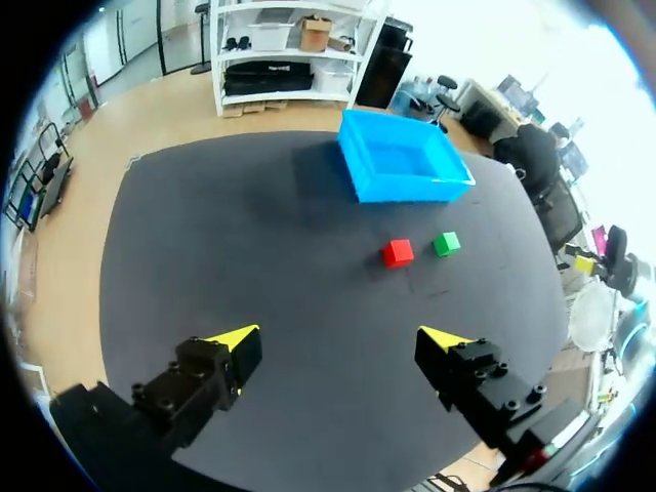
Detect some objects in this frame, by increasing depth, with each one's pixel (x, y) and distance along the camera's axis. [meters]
1. red cube: [398, 253]; 0.282 m
2. green cube: [446, 244]; 0.310 m
3. blue plastic bin: [390, 158]; 0.388 m
4. black case: [267, 76]; 1.184 m
5. clear plastic storage box: [335, 76]; 1.287 m
6. cardboard box: [232, 111]; 1.289 m
7. cardboard box: [254, 107]; 1.331 m
8. white metal shelf: [312, 94]; 1.403 m
9. black stool: [447, 104]; 1.571 m
10. black office chair: [445, 103]; 1.574 m

